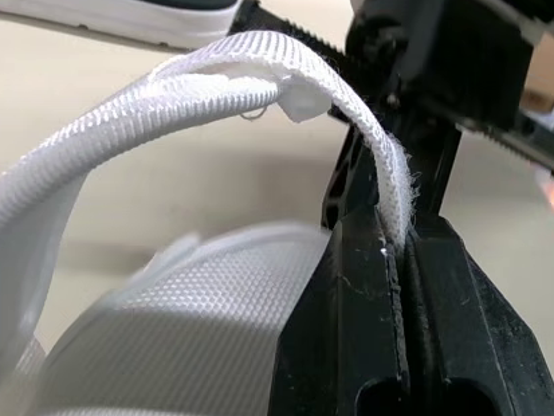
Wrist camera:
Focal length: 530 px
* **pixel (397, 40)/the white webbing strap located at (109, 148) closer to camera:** the white webbing strap located at (109, 148)
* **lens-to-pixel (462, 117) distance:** 139 mm
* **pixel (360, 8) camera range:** 163 mm
